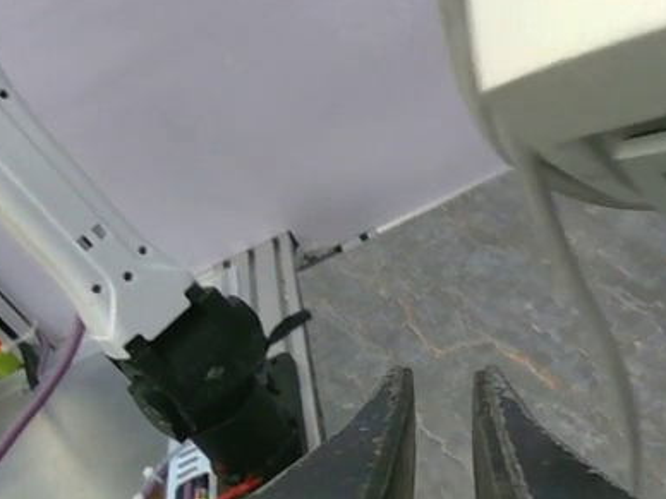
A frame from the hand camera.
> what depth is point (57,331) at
approximately 33.5 in
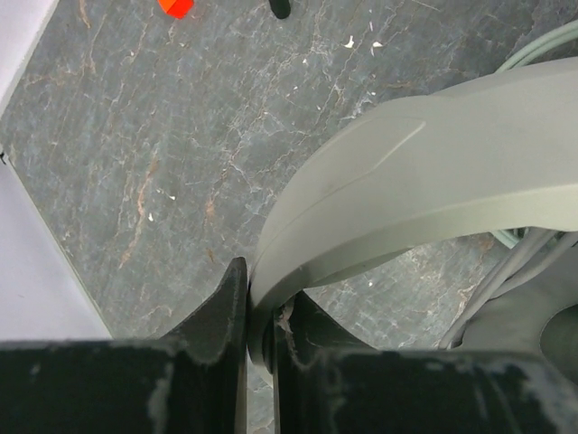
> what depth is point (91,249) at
approximately 21.9 in
